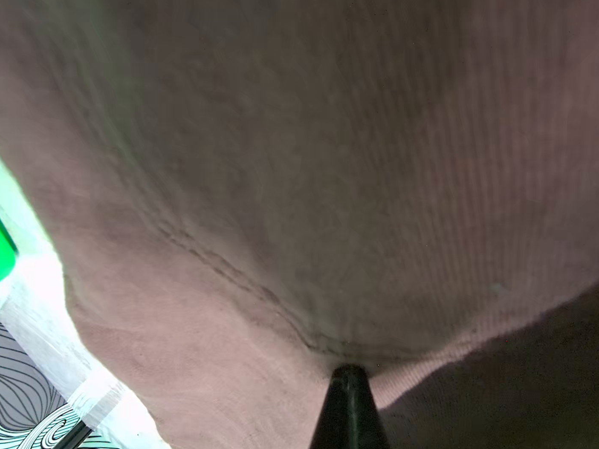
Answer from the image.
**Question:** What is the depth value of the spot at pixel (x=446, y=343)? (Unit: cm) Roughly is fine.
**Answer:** roughly 9 centimeters

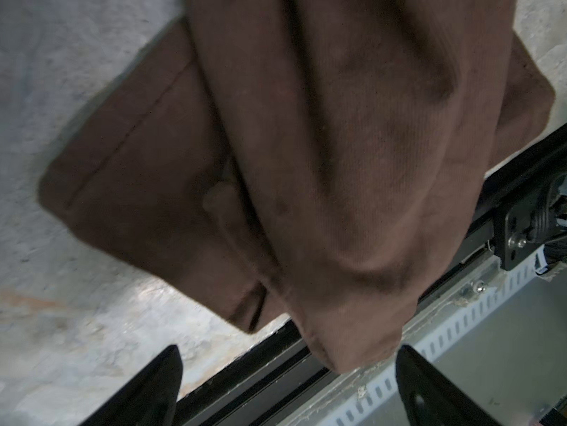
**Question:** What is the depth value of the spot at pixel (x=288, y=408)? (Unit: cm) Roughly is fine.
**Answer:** roughly 18 centimeters

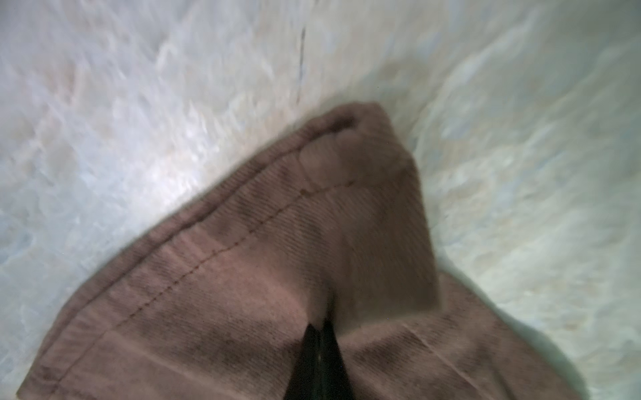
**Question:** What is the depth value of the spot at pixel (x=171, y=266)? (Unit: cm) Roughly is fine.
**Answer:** roughly 9 centimeters

